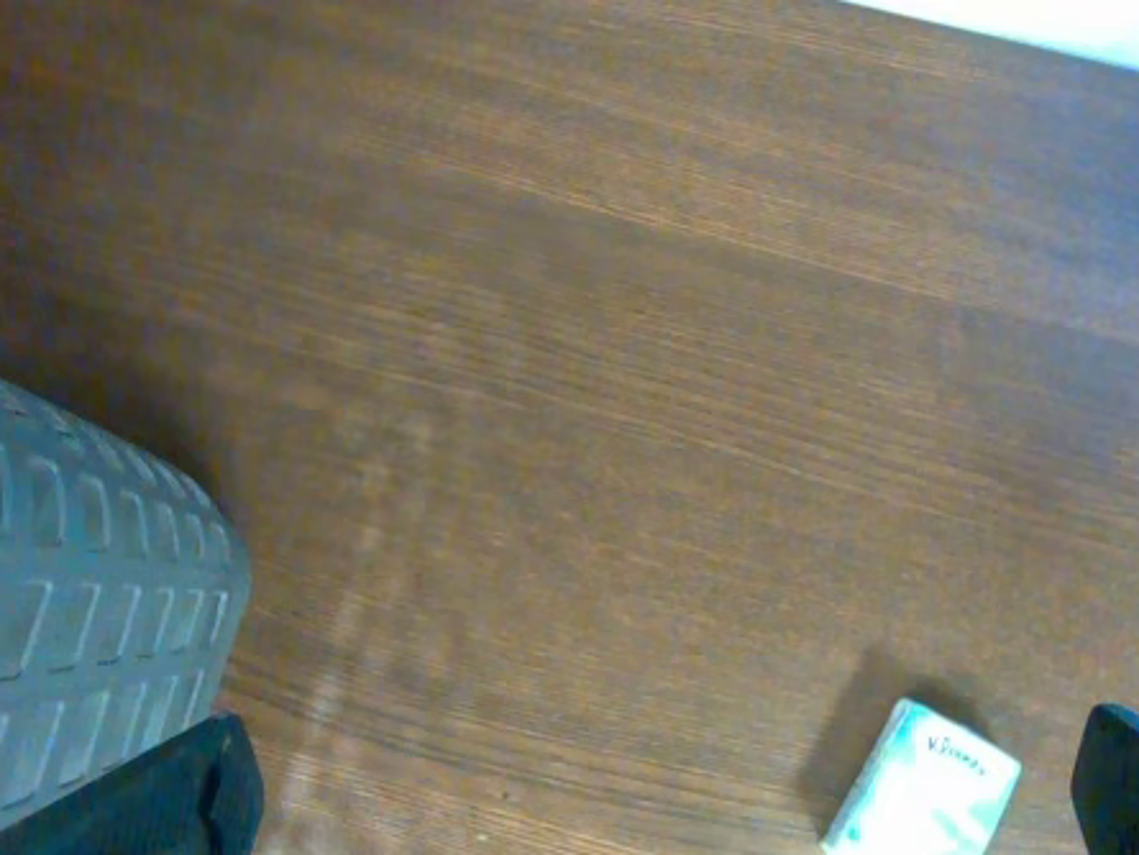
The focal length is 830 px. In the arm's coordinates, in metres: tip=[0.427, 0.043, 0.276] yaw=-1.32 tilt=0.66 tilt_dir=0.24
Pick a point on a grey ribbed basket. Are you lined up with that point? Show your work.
Grey ribbed basket: at (52, 561)
Going straight down, the gripper lands at: (663, 665)
Gap right in the image: about -0.167 m
Gap up in the image: about 0.032 m
Image right, in the arm's axes = (cos(yaw), sin(yaw)) = (cos(-1.32), sin(-1.32)) = (0.248, -0.969)
Image up, in the arm's axes = (-sin(yaw), cos(yaw)) = (0.969, 0.248)
Move = gap right * image right + gap up * image up = -0.167 * (0.248, -0.969) + 0.032 * (0.969, 0.248) = (-0.010, 0.170) m
New position = tip + move = (0.427, 0.043) + (-0.010, 0.170) = (0.417, 0.213) m
Distance to move = sqrt((-0.010)^2 + 0.170^2) = 0.170 m
Lined up (within 0.02 m)? 0.170 >= 0.02, so no
